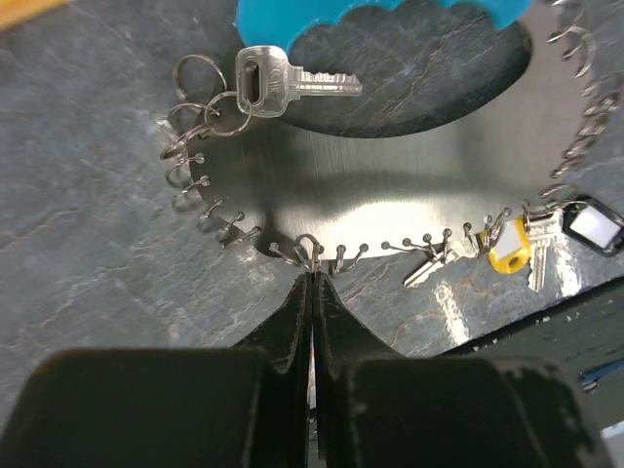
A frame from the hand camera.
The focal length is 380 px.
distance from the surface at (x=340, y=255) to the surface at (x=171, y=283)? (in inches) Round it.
3 inches

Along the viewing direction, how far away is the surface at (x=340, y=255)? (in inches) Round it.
7 inches

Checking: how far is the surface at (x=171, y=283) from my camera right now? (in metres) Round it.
0.18 metres

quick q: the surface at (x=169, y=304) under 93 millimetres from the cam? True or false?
false

